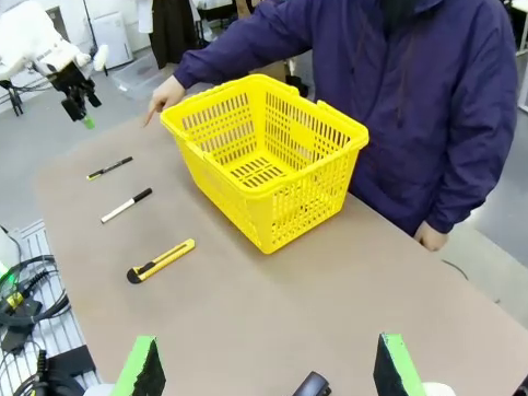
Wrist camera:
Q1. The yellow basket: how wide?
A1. 31 centimetres

